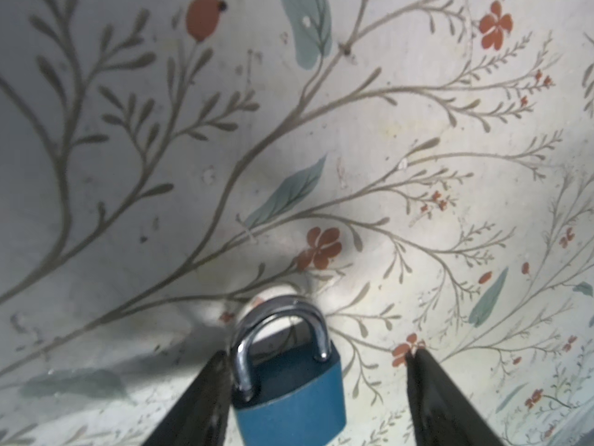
The camera sees the blue padlock at (288, 402) at a depth of 10 cm.
The TCP, moving up or down in the tool frame to center on the blue padlock at (288, 402), needs to go 1 cm down.
